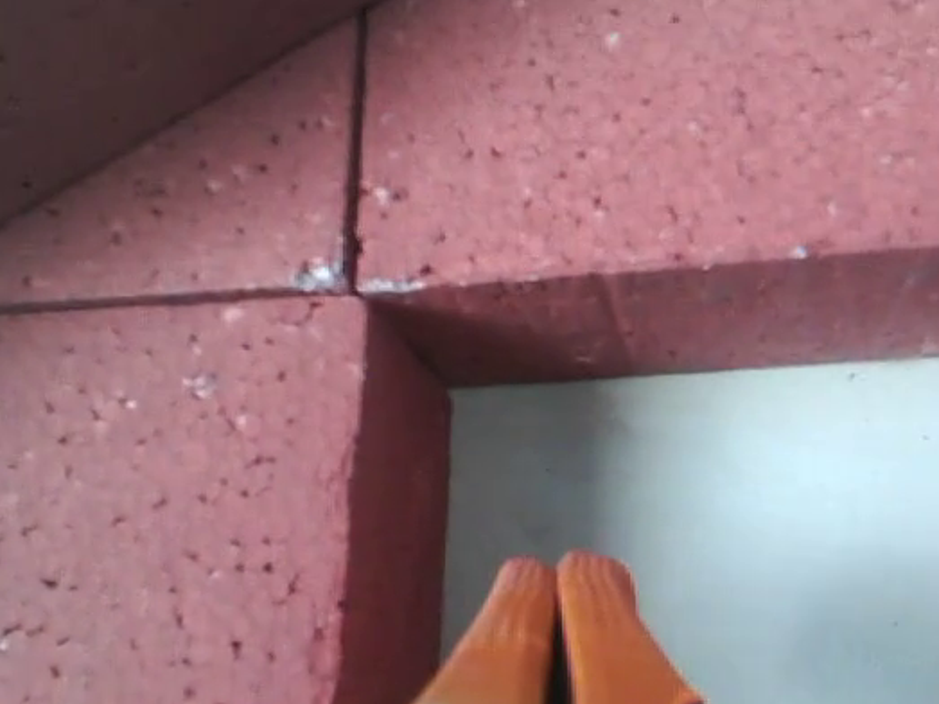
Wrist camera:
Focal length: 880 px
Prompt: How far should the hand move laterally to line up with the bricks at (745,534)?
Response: Right by 3.3 centimetres

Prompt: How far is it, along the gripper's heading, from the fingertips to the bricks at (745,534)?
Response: 3.7 centimetres

